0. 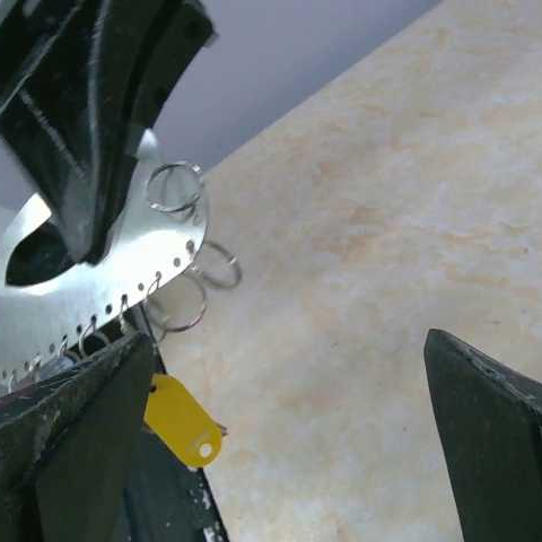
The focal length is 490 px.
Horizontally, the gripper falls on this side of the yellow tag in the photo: right
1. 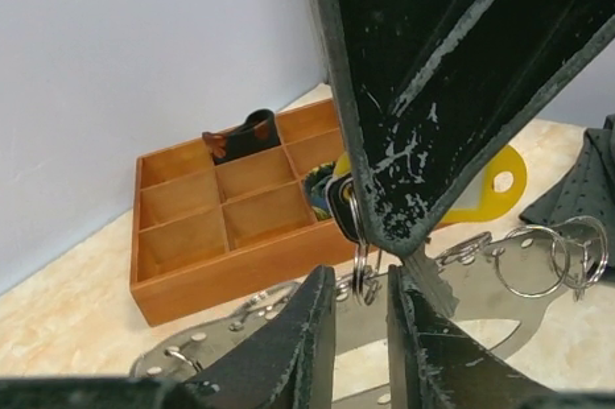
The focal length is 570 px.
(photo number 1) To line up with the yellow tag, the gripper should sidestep right.
